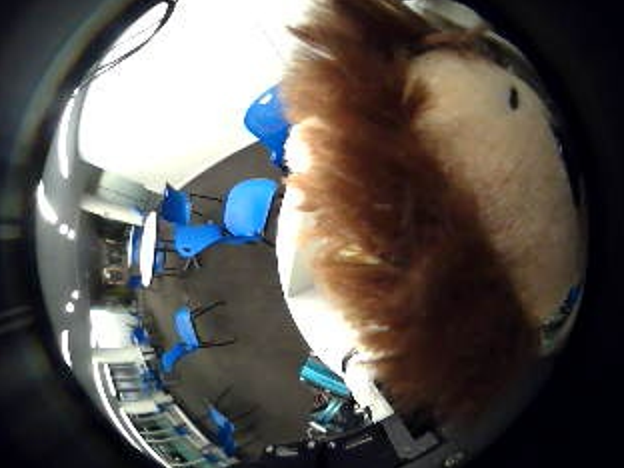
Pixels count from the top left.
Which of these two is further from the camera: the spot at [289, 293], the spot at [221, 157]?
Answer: the spot at [221, 157]
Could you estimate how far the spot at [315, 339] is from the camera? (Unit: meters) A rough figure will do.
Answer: 0.4 m
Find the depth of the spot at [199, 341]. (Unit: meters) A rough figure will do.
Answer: 1.1 m
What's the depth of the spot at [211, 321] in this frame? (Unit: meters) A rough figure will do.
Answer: 1.6 m
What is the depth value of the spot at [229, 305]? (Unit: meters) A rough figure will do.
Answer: 1.5 m
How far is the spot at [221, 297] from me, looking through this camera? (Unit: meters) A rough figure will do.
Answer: 1.6 m
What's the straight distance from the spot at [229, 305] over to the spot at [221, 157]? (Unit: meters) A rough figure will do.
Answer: 2.3 m
